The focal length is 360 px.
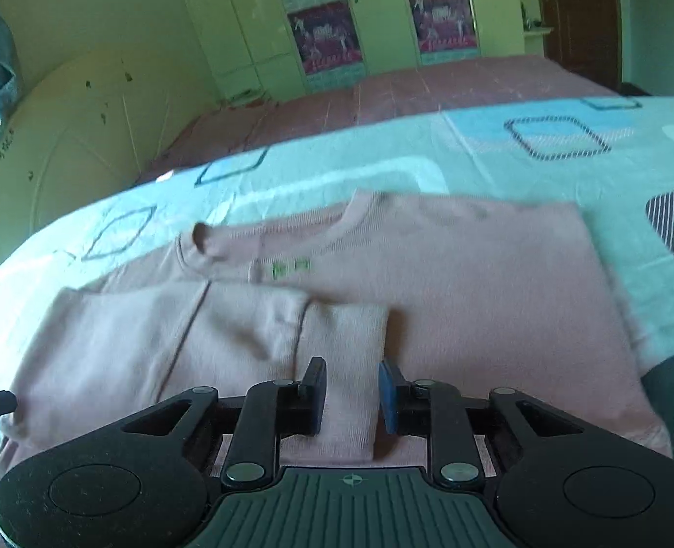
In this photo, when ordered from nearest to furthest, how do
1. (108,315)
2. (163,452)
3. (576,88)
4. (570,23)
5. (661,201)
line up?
(163,452), (661,201), (108,315), (576,88), (570,23)

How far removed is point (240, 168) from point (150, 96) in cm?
146.6

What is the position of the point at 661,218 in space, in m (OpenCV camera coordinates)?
(0.277, -0.049, 0.218)

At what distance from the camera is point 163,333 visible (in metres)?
0.262

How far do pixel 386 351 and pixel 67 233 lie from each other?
61.9cm

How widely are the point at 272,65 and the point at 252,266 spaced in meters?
2.321

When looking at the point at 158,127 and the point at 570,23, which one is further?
the point at 570,23

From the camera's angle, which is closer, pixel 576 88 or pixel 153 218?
pixel 153 218

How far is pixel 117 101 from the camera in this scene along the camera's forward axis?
1231 mm

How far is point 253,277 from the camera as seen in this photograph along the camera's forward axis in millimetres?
286

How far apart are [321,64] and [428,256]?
2.303 m

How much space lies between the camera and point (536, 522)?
39 mm

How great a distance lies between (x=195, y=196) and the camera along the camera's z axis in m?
0.456

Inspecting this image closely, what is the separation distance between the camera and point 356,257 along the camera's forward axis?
10.75 inches

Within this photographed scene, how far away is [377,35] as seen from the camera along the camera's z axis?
195.2 cm

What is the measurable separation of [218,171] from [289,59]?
203.9 centimetres

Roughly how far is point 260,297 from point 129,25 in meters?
1.885

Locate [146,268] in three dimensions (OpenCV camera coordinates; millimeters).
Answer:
(-202, -6, 351)

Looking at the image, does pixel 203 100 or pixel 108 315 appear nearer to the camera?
pixel 108 315

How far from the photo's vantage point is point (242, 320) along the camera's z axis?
0.251m

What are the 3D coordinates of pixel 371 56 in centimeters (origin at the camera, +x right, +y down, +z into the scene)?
(20.5, -139.6, 204.7)

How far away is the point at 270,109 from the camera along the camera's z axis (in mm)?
1784

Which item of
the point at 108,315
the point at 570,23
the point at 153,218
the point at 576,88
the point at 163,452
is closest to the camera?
the point at 163,452
